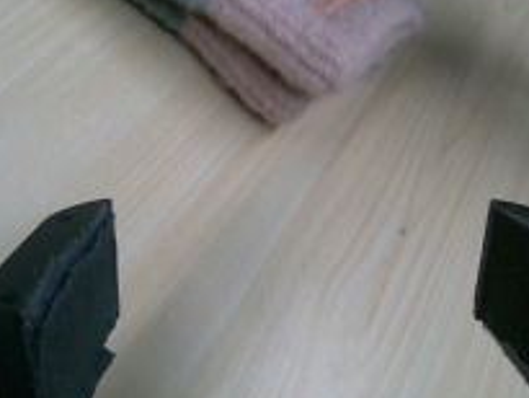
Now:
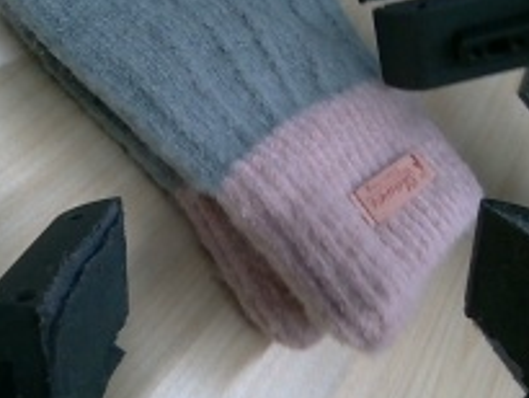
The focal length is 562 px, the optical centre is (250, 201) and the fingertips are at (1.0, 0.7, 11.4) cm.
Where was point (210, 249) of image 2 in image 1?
[213, 64]
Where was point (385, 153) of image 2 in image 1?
out of view
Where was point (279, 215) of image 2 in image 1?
[251, 8]
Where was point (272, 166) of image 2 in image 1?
out of view
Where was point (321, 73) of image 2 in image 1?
out of view
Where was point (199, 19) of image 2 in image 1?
out of view
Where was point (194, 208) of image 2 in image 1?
[196, 34]
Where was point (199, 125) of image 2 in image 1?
out of view
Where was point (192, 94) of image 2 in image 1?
out of view
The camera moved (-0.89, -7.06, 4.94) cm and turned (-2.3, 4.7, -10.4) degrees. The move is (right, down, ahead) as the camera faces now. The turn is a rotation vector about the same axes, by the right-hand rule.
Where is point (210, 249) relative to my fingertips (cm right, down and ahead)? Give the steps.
Same point in image 1: (213, 64)
Lens distortion: small
Without the rotation = (213, 64) rotated by (2.3, -4.7, 10.4) degrees = (194, 30)
Parallax in y = 30 - 249 = -219 px
Pixels from centre = 30 - 201 = -171 px
Depth = (focal length · move down - pixels from centre · move ahead) / parallax = (562 · (-7.06) - (-171) · 4.94) / (-219) = (-3967.72 - (-844.74)) / (-219) = -3122.98 / (-219) = 14.3 cm
Right of the camera = (x - centre x) · depth / focal length = (210 - 250) · 14.3 / 562 = -1.0 cm
Down from the camera = (y - centre y) · depth / focal length = (249 - 201) · 14.3 / 562 = 1.2 cm
Offset = (right, down, depth) - fingertips = (-1.0, 1.2, 14.3) - (1.0, 0.7, 11.4) = (-2.0, 0.5, 2.9) cm
Between the fingers? no
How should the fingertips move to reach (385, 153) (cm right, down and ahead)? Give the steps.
Same point in image 1: out of view, so can't triangulate
Estimated depth ≈ 15.3 cm
Right of the camera = (x - centre x) · depth / focal length = (385 - 250) · 15.3 / 562 = 3.7 cm
Down from the camera = (y - centre y) · depth / focal length = (153 - 201) · 15.3 / 562 = -1.3 cm
Offset = (right, down, depth) - fingertips = (3.7, -1.3, 15.3) - (1.0, 0.7, 11.4) = (2.7, -2.0, 3.9) cm
Between the fingers? no
